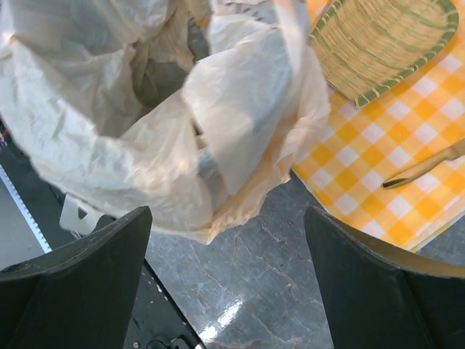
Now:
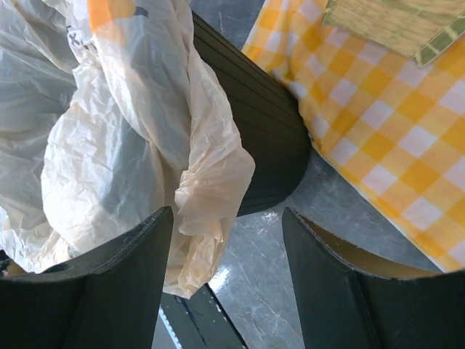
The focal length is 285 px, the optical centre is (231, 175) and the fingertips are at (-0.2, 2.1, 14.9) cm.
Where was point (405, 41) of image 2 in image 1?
[349, 89]
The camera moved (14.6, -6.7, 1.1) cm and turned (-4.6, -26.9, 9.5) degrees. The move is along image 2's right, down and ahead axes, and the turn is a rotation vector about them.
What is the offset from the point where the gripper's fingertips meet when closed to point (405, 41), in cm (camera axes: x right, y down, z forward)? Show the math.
Same point in image 1: (349, 89)
Lens distortion: small
With the camera's turn undone = (349, 89) rotated by (4.6, 26.9, -9.5) degrees = (543, -20)
Disparity in x = 543 - 405 = 138 px
Pixels from centre = 543 - 231 = 312 px
Depth = (focal length × move right - pixels from centre × move ahead) / disparity = (285 × 14.6 - 312 × 1.1) / 138 = (4161 - 343.2) / 138 = 3817.8 / 138 = 27.7 cm
Right of the camera ≈ 17.2 cm
Down from the camera ≈ -13.2 cm
Offset = (right, down, depth) - fingertips = (17.2, -13.2, 27.7) - (-0.2, 2.1, 14.9) = (17.4, -15.3, 12.8) cm
Is that point where the fingertips would close? no
